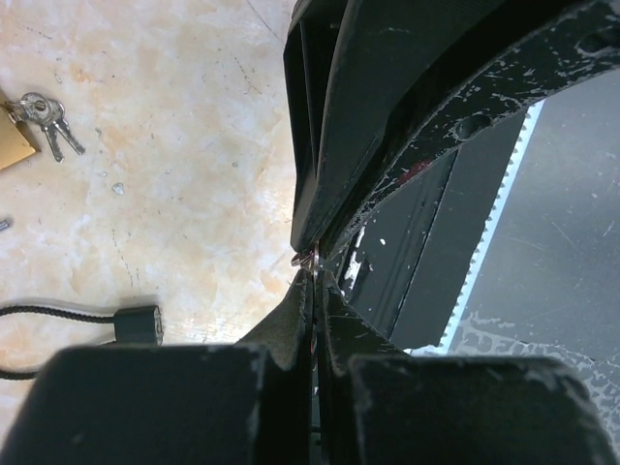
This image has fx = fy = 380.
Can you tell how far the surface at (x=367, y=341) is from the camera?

0.082 m

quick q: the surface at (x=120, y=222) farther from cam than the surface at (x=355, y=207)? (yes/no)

yes

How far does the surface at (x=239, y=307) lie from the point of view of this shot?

0.325 m

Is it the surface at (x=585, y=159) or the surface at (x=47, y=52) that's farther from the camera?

the surface at (x=585, y=159)

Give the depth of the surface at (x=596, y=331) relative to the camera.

0.407 m

